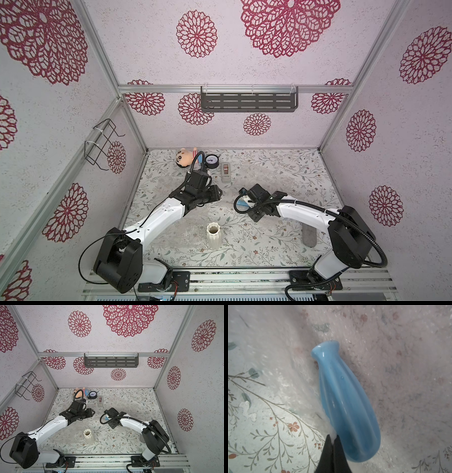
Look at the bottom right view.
Q: What's the distance to point x=406, y=458 from the camera position?
A: Around 18.5 centimeters
Q: camera distance: point x=346, y=343 less than point x=335, y=432?
A: No
Q: Depth to point x=263, y=332, please.
A: Around 11.9 centimeters
